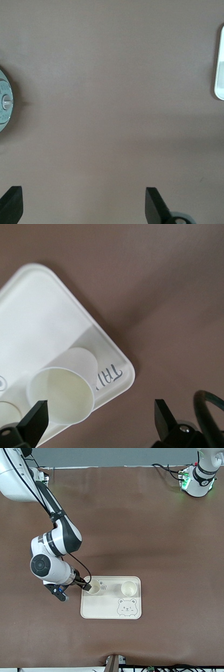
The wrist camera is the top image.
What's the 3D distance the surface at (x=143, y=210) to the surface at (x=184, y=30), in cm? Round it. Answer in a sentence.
That's roughly 57 centimeters.
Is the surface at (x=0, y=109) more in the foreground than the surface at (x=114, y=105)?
yes
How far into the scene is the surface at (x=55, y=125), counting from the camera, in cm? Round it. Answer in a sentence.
The depth is 63 centimeters.
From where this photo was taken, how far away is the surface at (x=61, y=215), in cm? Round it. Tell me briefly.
Somewhere near 67 centimeters.
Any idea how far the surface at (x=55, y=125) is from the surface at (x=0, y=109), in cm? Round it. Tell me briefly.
Approximately 17 centimeters.
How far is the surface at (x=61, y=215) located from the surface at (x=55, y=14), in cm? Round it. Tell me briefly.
About 63 centimeters apart.
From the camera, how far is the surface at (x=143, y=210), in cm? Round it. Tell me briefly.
About 67 centimeters.
